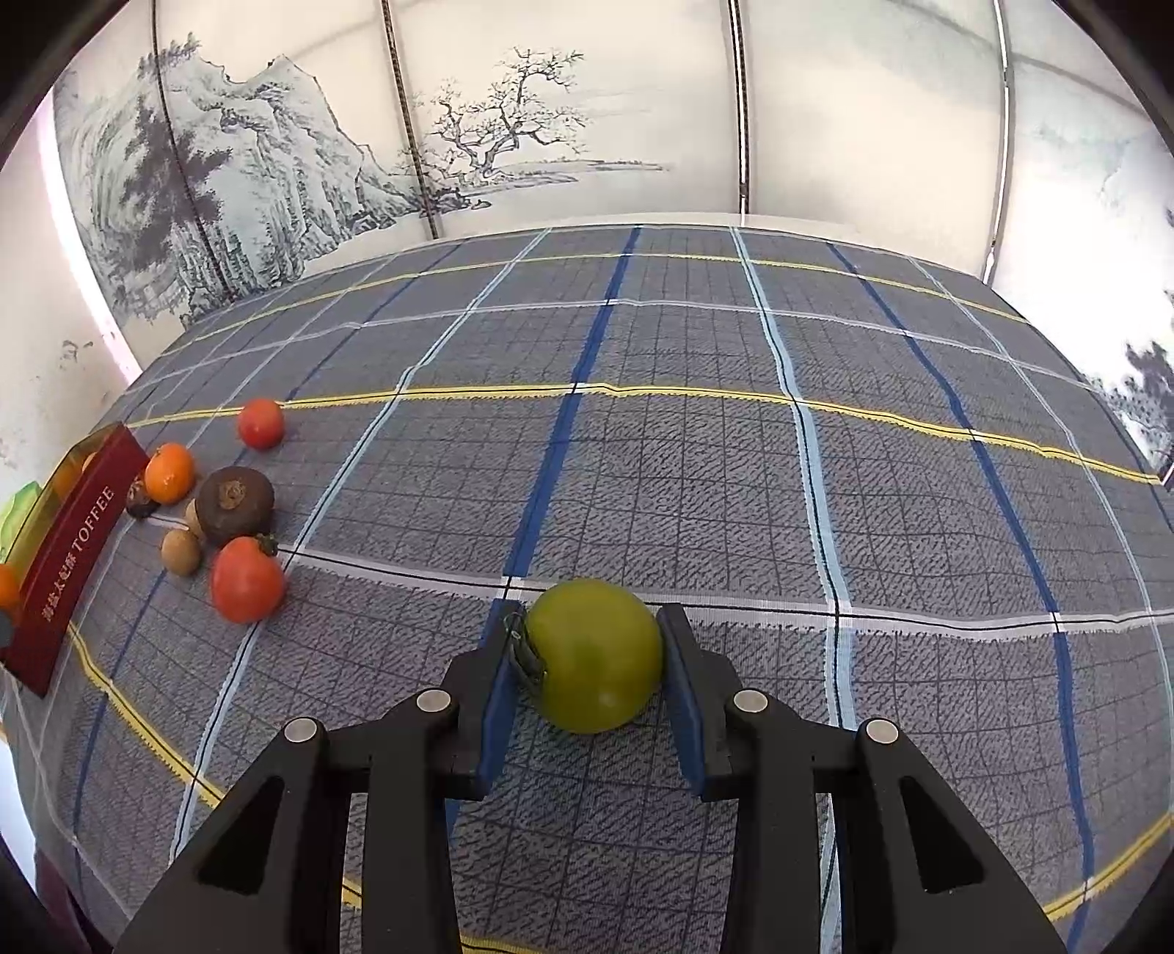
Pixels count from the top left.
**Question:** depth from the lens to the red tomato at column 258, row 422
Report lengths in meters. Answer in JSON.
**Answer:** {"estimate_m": 0.208}

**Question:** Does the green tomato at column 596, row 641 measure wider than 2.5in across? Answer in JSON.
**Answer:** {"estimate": false}

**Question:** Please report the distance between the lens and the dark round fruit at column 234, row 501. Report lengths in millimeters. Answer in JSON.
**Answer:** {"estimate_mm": 157}

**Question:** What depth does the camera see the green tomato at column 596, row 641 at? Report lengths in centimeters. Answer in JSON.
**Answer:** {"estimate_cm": 9.5}

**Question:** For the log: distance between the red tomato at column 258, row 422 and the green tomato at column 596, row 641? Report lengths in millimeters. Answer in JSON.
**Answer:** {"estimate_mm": 235}

